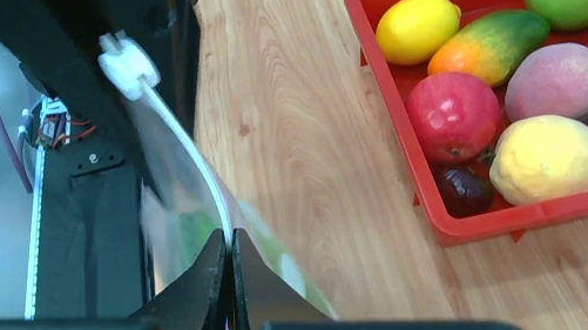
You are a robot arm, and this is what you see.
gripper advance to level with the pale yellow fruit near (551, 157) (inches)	5.8
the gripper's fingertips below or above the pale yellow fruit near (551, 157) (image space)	below
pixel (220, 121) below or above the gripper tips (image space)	above
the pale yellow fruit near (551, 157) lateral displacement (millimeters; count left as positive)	-236
